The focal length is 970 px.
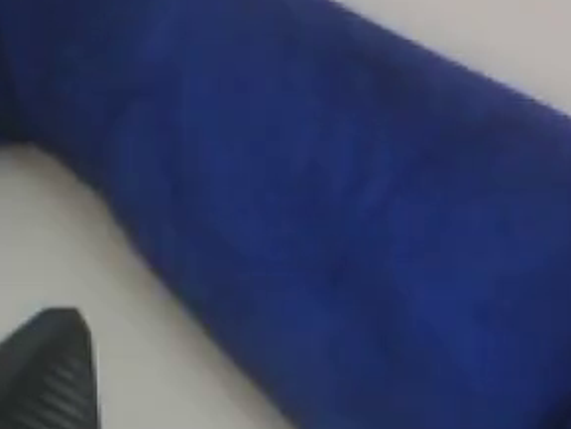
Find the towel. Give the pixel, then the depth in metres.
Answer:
(381,193), 0.327 metres

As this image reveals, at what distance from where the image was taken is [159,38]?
1.115 ft

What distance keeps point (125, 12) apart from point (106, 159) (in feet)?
0.171

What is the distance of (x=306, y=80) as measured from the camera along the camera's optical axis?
0.337m

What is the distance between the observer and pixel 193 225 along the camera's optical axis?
329 mm

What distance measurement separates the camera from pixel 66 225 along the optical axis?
1.144 feet

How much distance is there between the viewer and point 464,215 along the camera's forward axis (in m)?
0.324

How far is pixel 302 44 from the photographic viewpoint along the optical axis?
0.340 metres

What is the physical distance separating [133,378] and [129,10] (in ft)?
0.410

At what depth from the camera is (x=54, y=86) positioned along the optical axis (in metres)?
0.339

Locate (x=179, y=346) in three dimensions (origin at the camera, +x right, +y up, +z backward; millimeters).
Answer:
(-35, -43, -334)

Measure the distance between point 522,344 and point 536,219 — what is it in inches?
1.63

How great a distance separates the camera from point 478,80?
0.328 metres

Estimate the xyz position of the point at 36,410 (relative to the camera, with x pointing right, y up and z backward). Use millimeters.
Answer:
(-25, -19, -102)

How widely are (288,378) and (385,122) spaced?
9.1cm
